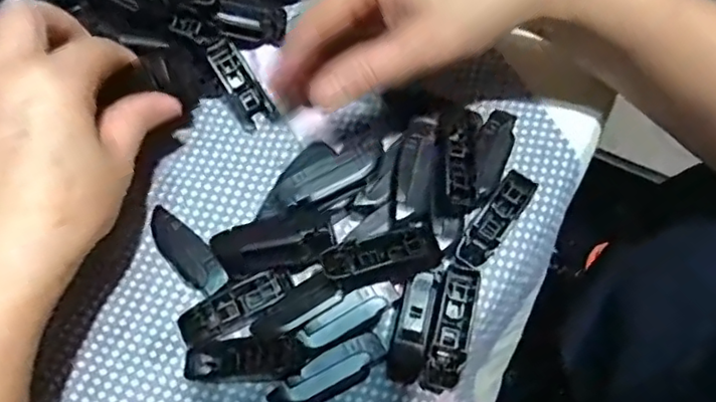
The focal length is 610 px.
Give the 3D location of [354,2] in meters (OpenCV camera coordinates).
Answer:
(-0.002, -0.087, 0.268)

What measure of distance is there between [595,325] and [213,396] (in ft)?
1.059

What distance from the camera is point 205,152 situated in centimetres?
33.1

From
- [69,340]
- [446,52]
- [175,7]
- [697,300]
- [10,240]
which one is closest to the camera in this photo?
[10,240]

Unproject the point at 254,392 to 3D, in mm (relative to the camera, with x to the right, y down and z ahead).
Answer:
(-48, 89, 285)

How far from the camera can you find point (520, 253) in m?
0.306

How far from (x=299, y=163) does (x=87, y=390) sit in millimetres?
146

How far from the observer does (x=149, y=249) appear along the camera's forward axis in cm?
31.2

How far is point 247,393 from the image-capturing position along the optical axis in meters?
0.285

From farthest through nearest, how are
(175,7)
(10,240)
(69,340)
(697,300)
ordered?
(697,300)
(175,7)
(69,340)
(10,240)

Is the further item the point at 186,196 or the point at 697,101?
the point at 186,196

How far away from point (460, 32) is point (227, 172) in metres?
0.141

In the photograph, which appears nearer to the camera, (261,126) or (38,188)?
(38,188)

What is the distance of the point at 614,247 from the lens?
0.461m

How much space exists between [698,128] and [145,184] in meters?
0.283

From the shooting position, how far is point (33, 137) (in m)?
0.224

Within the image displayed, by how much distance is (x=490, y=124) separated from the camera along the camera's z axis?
0.314 metres

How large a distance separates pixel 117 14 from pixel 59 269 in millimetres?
159

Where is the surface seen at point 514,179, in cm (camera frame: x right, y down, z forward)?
(7.8, -1.1, 30.7)

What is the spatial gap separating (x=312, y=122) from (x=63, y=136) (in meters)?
0.135

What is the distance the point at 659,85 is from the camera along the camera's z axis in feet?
0.949

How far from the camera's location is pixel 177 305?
0.302 m

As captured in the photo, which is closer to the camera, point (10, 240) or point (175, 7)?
point (10, 240)
